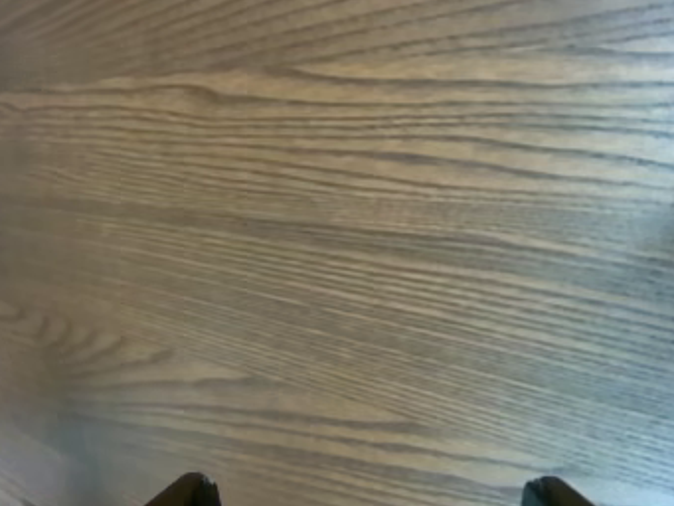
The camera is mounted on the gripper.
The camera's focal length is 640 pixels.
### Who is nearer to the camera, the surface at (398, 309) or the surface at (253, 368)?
surface at (398, 309)

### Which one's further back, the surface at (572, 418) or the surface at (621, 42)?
surface at (572, 418)

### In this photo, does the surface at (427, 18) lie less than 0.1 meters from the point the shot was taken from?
no

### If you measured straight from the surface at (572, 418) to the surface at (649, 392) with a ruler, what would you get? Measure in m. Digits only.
0.033

